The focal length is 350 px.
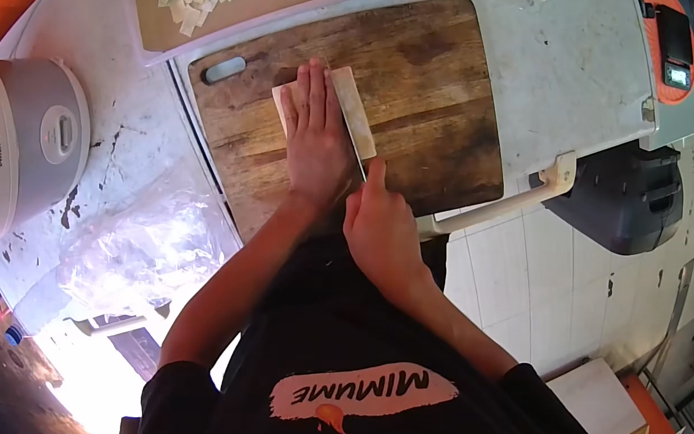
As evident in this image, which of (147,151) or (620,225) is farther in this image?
(620,225)

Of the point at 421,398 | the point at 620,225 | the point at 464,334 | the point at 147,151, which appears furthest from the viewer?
the point at 620,225

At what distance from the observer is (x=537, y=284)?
5.265 ft

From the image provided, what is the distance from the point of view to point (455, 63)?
413 millimetres

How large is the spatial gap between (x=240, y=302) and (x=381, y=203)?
0.191 metres

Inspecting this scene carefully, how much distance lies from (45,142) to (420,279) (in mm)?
496

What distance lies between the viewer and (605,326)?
174.5 centimetres

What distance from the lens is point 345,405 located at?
21.7 cm

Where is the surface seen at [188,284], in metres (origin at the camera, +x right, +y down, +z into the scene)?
(-0.258, 0.108, 0.517)

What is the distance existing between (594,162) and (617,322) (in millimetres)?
1682

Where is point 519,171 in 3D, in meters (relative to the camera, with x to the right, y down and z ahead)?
(0.269, -0.073, 0.492)

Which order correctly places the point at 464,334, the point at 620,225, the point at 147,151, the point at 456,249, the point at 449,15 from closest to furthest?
the point at 464,334, the point at 449,15, the point at 147,151, the point at 620,225, the point at 456,249

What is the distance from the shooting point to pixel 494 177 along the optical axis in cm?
47.1

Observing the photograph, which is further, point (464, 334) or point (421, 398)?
point (464, 334)

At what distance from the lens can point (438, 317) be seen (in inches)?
13.09

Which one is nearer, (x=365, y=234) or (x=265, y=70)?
(x=365, y=234)

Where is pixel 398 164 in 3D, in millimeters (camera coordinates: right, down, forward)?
(70, -72, 464)

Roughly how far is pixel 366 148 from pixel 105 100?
42.0cm

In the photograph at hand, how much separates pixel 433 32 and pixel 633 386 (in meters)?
3.186

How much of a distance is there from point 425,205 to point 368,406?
33.1cm

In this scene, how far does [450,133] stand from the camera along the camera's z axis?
17.62 inches

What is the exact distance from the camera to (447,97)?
432mm

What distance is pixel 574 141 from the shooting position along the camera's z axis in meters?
0.468
